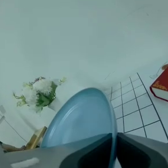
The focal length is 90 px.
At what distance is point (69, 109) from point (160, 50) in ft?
1.76

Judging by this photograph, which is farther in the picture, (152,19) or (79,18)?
(79,18)

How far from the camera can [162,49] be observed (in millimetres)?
336

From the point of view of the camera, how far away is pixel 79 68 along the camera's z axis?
59.0 centimetres

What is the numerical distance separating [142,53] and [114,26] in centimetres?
21.7

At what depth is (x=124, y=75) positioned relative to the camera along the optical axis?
0.50 metres

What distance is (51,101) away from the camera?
1.147ft

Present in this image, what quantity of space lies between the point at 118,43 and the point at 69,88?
1.573 feet

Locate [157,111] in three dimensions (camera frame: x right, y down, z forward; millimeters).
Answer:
(206, 82, 180)

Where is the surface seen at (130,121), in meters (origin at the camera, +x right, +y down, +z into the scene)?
(0.145, 0.124, 0.235)

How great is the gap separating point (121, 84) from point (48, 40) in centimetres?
54.8

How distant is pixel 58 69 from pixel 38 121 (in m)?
1.03

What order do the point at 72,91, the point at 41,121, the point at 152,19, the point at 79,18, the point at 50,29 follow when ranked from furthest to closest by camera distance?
the point at 41,121 > the point at 72,91 > the point at 50,29 > the point at 79,18 > the point at 152,19

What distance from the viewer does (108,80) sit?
56.1 cm

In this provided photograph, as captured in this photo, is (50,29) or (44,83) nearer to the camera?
(44,83)

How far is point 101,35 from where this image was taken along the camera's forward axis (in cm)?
44.3

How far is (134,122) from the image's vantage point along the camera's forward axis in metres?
0.22

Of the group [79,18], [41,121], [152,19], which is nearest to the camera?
[152,19]

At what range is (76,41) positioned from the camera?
50.9 centimetres

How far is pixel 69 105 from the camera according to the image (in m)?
0.24

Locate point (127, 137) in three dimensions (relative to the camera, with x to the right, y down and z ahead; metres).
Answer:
(0.045, 0.060, 0.077)

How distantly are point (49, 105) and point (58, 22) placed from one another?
0.47 metres

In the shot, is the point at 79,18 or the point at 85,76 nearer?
the point at 79,18
